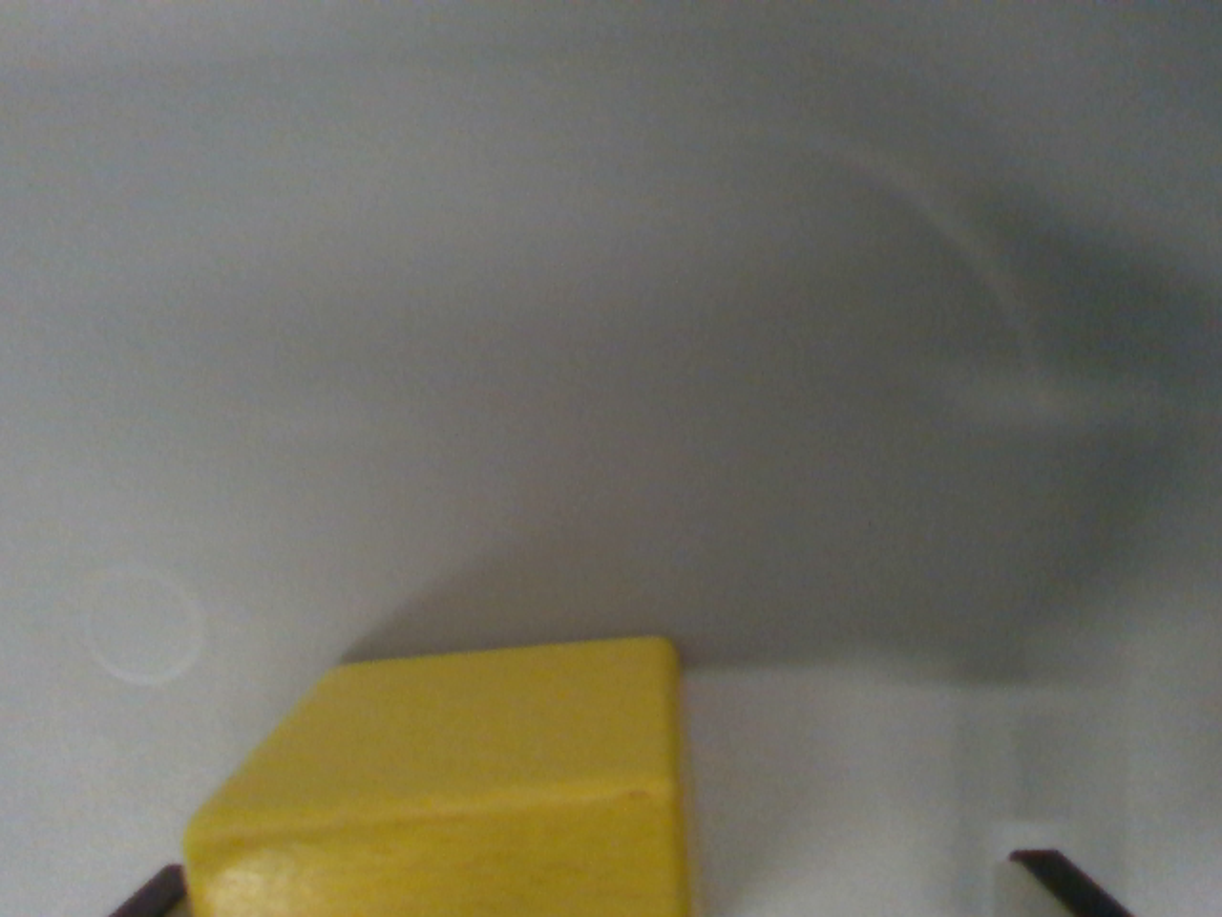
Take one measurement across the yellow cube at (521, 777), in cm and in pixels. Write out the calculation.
Actual span ≈ 4.3 cm
Endpoints: (233, 777), (678, 777)
Apparent span = 678 − 233 = 445 px
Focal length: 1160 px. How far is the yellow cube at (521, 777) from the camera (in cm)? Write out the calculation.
Depth = focal length × actual span / apparent span = 1160 × 4.3 / 445 = 11.2 cm
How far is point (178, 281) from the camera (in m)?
0.137
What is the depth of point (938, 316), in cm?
13.4
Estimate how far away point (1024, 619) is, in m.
0.140
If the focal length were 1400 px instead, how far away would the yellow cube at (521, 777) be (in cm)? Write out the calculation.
Depth = focal length × actual span / apparent span = 1400 × 4.3 / 445 = 13.5 cm
